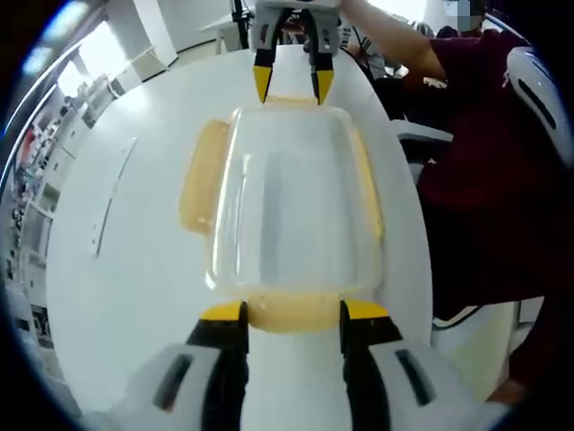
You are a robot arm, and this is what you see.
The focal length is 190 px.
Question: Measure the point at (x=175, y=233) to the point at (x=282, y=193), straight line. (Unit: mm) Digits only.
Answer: 164

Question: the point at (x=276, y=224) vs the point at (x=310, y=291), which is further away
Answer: point at (x=276, y=224)

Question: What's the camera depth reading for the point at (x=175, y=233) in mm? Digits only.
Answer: 232

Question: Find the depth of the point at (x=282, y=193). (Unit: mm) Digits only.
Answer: 212

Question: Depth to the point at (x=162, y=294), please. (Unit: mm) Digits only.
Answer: 199

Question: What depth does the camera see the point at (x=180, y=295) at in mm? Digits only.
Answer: 200

